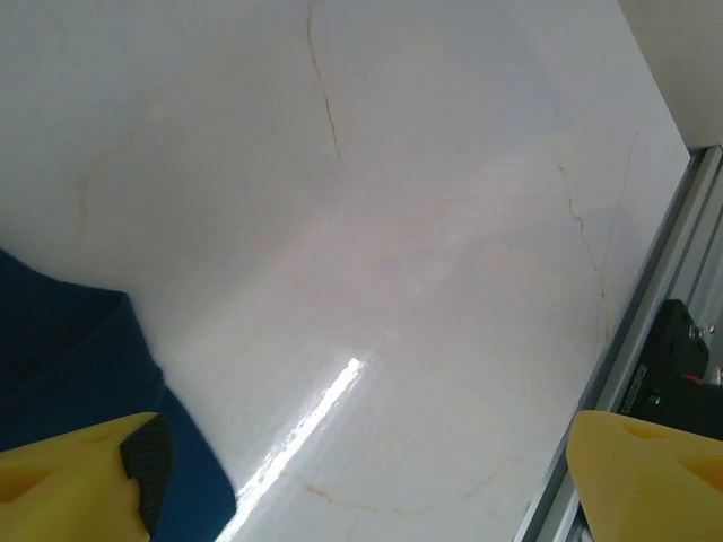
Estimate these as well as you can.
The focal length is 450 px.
Q: What is the distance between the camera and the navy cloth at (68, 373)?
A: 0.136 m
Q: which is nearer, the spot at (138, 246) or the spot at (351, 140)
A: The spot at (138, 246)
Q: Is it the spot at (656, 168) or the spot at (411, 460) that's closer to the camera?
A: The spot at (411, 460)
Q: Straight-line distance, the spot at (138, 246) to the navy cloth at (68, 373)?
A: 0.045 m
Q: Tell me the distance between the camera and the spot at (381, 228).
A: 0.209 m
Q: Estimate the camera's range to the spot at (499, 524).
A: 0.233 m
Q: i need the depth for the spot at (412, 393)
A: 0.210 m
